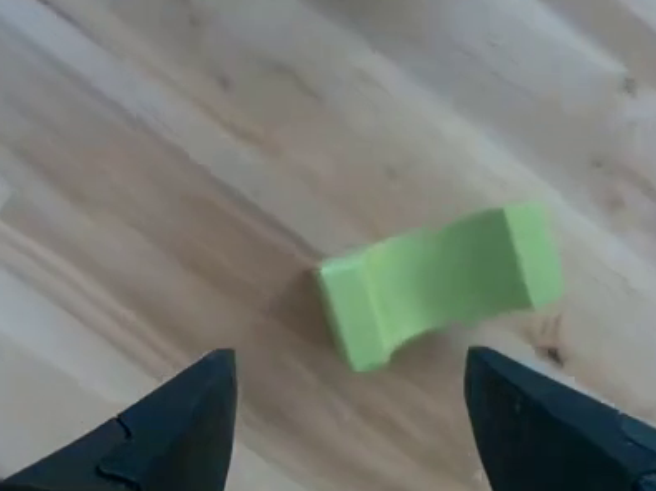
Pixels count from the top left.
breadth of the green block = 28 millimetres
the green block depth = 151 millimetres
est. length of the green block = 63 millimetres
